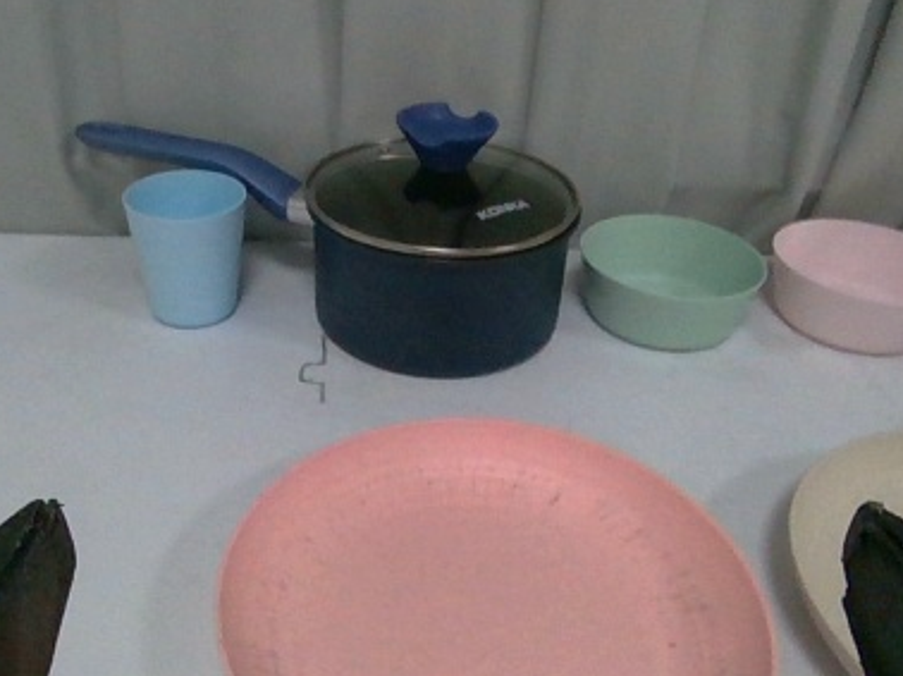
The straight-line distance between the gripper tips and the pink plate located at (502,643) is thirty-four centimetres.
